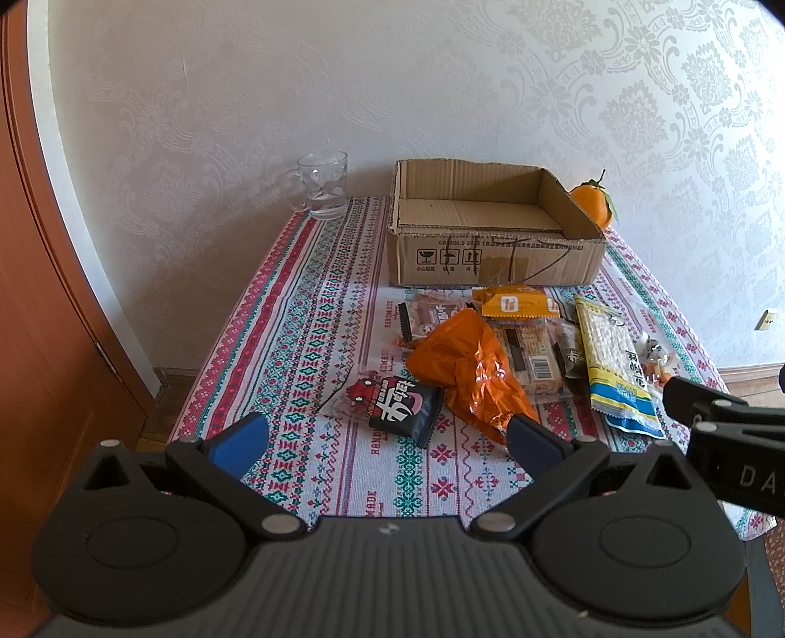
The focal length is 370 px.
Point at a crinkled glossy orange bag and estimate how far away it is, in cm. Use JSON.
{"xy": [461, 357], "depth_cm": 28.5}
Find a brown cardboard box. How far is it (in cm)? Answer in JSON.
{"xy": [467, 222], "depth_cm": 50.2}
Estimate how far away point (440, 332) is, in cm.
30.2
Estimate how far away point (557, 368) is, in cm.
28.4
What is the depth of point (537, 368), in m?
0.286
